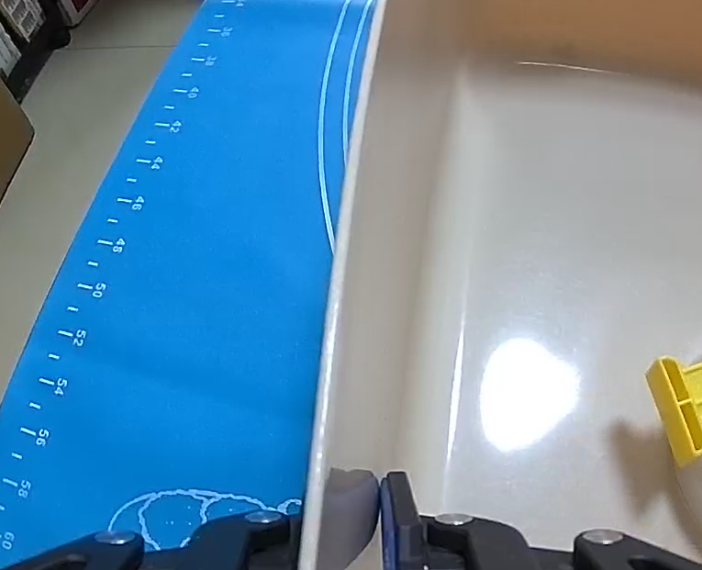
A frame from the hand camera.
Check whether the distance from the camera to the point at column 496, row 285 is below 11 centimeters. (yes/no)
=> No.
How far from the point at column 685, row 260 is the point at column 515, row 157 (cm)? A rough figure will do.
=> They're about 8 centimeters apart.
how far is the point at column 143, row 215 from the point at column 9, row 519 in real life
In cm, please. A rough figure will do.
=> roughly 12 centimeters
